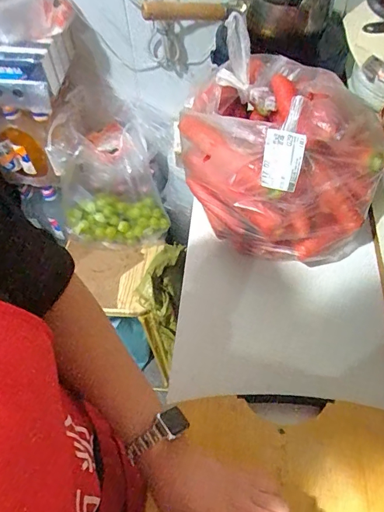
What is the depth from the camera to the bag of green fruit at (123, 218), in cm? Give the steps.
Edge pixels: (65, 218), (170, 221)
True size parallel to the image plane ≈ 27.8 cm
Size in the image = √((170 - 65)² + (221 - 218)²) = 105 px
Focal length ≈ 420 px
Depth = focal length × true size / size in the image = 420 × 27.8 / 105 = 111.2 cm
